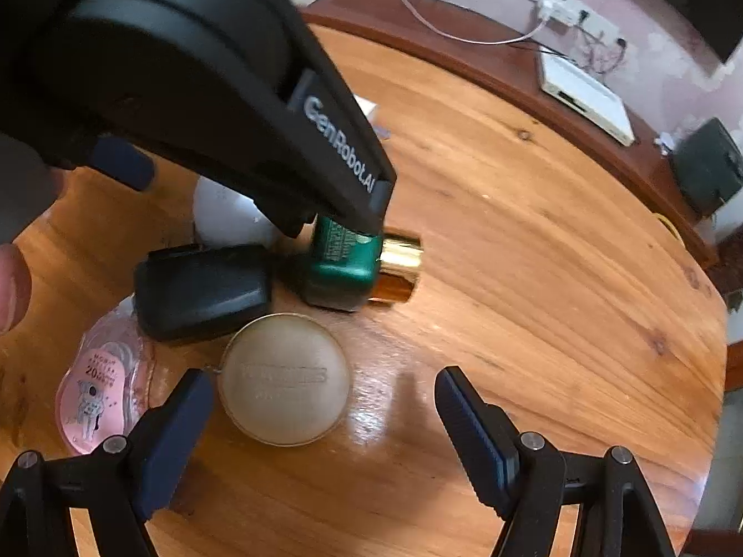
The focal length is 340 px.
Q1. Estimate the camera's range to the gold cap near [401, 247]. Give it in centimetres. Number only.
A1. 12.7

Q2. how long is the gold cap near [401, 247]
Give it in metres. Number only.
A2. 0.029

